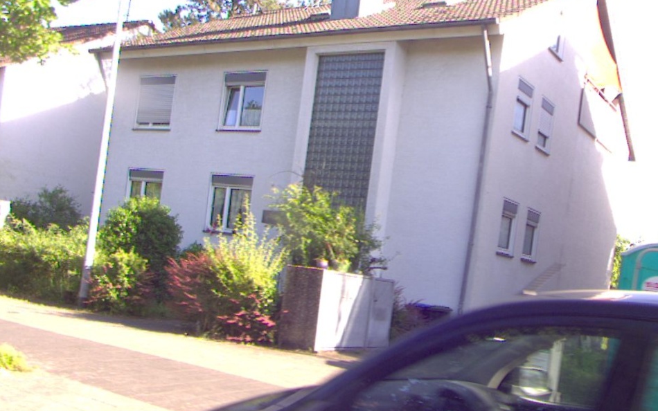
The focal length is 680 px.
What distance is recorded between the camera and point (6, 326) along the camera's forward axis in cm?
1094

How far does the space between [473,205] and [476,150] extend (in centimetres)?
118

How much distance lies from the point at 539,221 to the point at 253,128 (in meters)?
8.19

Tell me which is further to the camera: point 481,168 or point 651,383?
point 481,168

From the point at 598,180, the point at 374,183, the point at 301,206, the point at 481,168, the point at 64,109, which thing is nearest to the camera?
the point at 301,206

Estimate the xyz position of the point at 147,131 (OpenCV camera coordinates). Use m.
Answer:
(-5.39, -2.06, 22.34)

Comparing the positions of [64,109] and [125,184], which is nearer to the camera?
[125,184]

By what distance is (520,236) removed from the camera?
54.7 ft

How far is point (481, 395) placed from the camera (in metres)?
3.09

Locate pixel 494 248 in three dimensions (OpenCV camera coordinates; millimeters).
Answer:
(3821, 925, 15451)

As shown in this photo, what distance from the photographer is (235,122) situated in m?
20.2

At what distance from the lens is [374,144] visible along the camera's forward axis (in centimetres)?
1633

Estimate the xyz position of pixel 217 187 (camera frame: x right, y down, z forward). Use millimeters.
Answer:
(-3045, -447, 20318)

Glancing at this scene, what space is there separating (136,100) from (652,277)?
60.0 feet

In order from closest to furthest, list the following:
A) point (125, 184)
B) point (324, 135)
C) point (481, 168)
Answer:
1. point (481, 168)
2. point (324, 135)
3. point (125, 184)

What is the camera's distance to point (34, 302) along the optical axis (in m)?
14.9

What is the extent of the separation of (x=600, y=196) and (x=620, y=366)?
2143cm

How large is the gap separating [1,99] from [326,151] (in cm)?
1537

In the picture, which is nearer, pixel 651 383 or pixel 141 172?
pixel 651 383

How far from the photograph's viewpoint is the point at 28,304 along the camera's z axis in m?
14.5

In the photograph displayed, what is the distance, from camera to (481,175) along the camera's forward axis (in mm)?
14894

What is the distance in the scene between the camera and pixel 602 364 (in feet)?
5.67

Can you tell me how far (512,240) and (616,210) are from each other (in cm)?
878
